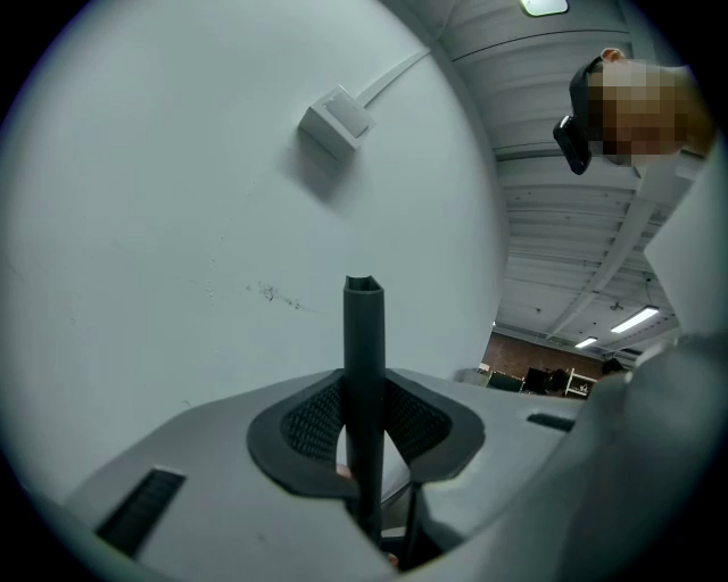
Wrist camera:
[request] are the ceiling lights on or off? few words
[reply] On, they're lit
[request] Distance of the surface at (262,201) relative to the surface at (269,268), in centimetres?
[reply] 8.6cm.
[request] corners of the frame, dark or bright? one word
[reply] Dark
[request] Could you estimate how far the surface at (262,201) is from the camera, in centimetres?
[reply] 18.2cm.
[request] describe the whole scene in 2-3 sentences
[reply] A gripper with dark textured fingers holds a dark, hollow tube in front of a white wall with a small white box mounted on it. A person with a pixelated face and a black device strapped to their head is at the upper right. Behind them is a large room with a ribbed white ceiling, strip lights and some clutter at the far end.
